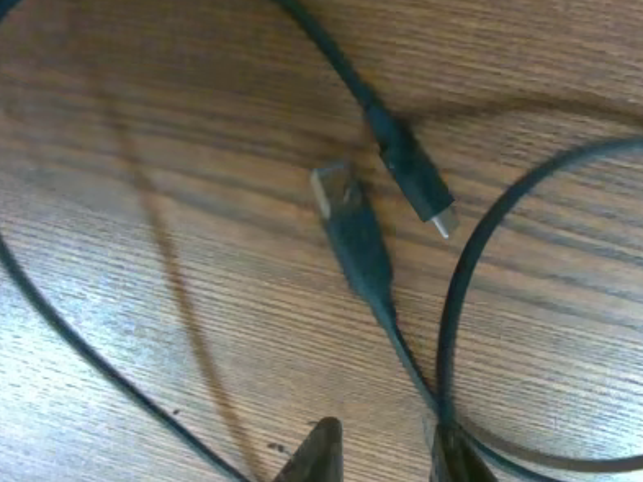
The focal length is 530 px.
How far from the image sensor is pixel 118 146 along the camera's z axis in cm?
17.8

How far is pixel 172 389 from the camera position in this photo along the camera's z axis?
196 mm

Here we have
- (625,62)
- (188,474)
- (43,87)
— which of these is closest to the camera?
(625,62)

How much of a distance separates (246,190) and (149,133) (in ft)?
0.116

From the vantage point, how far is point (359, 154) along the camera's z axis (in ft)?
0.508

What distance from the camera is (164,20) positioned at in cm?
16.3

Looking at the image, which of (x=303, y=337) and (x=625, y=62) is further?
(x=303, y=337)

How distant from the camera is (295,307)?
0.568ft

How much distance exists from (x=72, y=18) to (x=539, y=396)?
18.3cm

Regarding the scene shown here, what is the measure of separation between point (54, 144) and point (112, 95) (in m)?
0.028

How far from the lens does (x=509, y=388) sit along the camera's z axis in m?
0.158

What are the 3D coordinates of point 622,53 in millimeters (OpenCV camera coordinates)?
(77, -49, 128)

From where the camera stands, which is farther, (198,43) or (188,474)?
(188,474)

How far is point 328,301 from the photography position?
16.9 cm

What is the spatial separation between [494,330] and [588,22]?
89 millimetres

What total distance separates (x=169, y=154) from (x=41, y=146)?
0.046 meters

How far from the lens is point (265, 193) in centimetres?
16.7

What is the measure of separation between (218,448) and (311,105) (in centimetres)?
12.6

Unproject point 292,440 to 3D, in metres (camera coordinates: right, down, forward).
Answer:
(-0.010, 0.070, 0.187)

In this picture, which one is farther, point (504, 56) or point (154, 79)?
point (154, 79)

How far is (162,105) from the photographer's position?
0.170 meters

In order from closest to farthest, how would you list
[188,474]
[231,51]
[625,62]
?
1. [625,62]
2. [231,51]
3. [188,474]

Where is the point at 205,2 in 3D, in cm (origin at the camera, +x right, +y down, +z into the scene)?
(-3.3, -6.8, 15.8)
